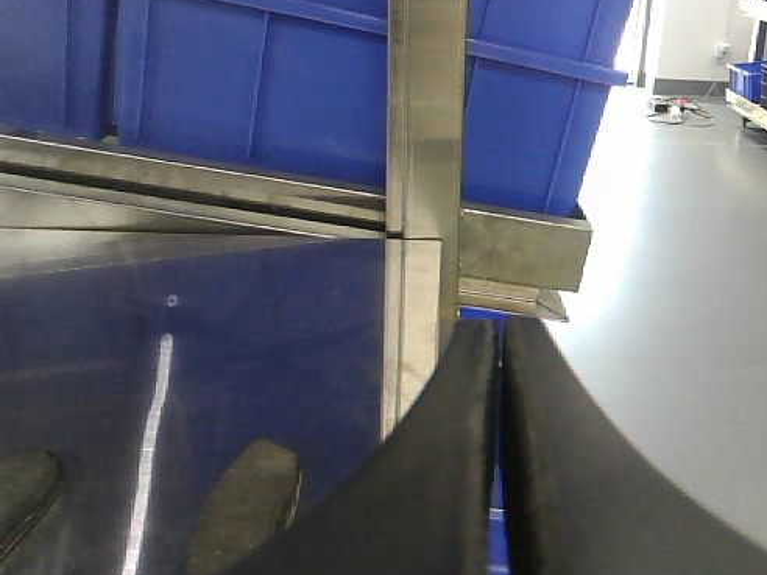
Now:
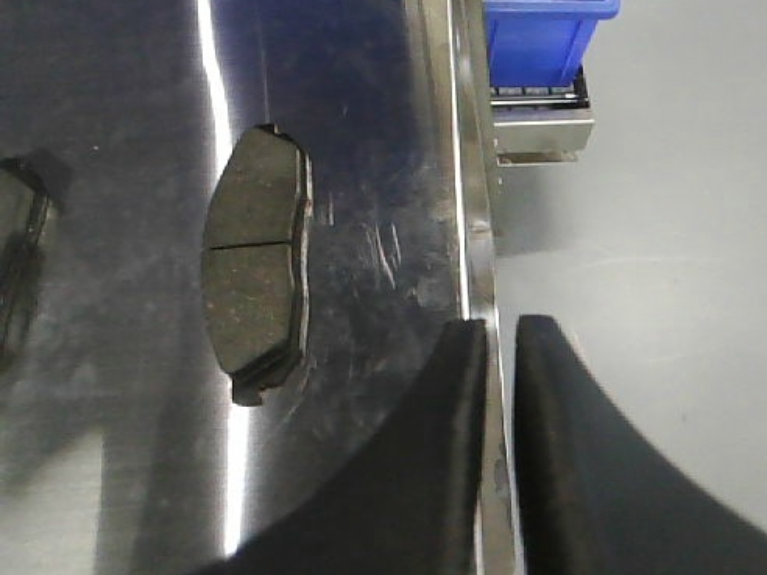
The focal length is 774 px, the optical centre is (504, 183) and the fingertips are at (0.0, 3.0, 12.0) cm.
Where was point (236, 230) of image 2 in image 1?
[231, 506]
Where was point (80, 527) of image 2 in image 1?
out of view
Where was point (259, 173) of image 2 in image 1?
[260, 470]
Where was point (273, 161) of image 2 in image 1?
[275, 462]
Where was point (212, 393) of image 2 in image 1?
out of view
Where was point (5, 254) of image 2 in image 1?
[17, 512]
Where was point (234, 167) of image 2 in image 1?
[238, 464]
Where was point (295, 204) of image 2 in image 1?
[286, 496]
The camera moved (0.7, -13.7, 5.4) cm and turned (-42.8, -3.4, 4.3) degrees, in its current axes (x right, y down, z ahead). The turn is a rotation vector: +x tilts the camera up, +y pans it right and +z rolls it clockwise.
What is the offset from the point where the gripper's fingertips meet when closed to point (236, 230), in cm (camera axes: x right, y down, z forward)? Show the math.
In image 1: (231, 506)
Lens distortion: small
Without the rotation = (231, 506) rotated by (42.8, 3.4, -4.3) degrees = (291, -83)
Parallax in y = -83 - 230 = -313 px
Pixels from centre = -83 - 183 = -266 px
Depth = (focal length × move down - pixels from centre × move ahead) / parallax = (774 × (-13.7) - (-266) × 5.4) / (-313) = (-10603.8 - (-1436.4)) / (-313) = -9167.4 / (-313) = 29.3 cm
Right of the camera = (x - centre x) × depth / focal length = (236 - 504) × 29.3 / 774 = -10.1 cm
Down from the camera = (y - centre y) × depth / focal length = (230 - 183) × 29.3 / 774 = 1.8 cm
Offset = (right, down, depth) - fingertips = (-10.1, 1.8, 29.3) - (0.0, 3.0, 12.0) = (-10.1, -1.2, 17.3) cm
Is that point where the fingertips would close? no
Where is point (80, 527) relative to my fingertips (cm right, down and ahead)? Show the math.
In image 1: out of view, so can't triangulate
Depth by eye ≈ 25.4 cm
Right of the camera = (x - centre x) × depth / focal length = (80 - 504) × 25.4 / 774 = -13.9 cm
Down from the camera = (y - centre y) × depth / focal length = (527 - 183) × 25.4 / 774 = 11.3 cm
Offset = (right, down, depth) - fingertips = (-13.9, 11.3, 25.4) - (0.0, 3.0, 12.0) = (-13.9, 8.3, 13.4) cm
Is that point where the fingertips would close? no
